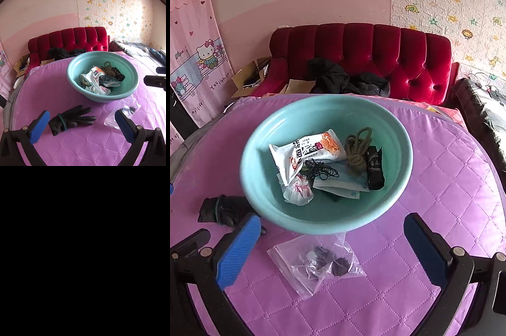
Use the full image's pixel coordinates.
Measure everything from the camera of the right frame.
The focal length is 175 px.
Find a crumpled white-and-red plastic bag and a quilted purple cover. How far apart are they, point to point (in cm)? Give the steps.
Crumpled white-and-red plastic bag: at (298, 191), depth ≈ 27.0 cm
Quilted purple cover: at (436, 194), depth ≈ 28.0 cm
Difference in the image plane ≈ 24.6 cm
Depth difference = 28.0 - 27.0 = 1.0 cm
Total distance = √(difference in the image plane² + depth difference²) = √(24.6² + 1.0²) = 24.6 cm
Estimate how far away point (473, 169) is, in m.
0.293
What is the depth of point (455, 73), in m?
0.927
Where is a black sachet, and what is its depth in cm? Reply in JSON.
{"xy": [375, 169], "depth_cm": 28.9}
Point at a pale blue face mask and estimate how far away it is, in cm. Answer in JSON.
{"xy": [342, 187], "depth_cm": 28.1}
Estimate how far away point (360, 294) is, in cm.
20.4
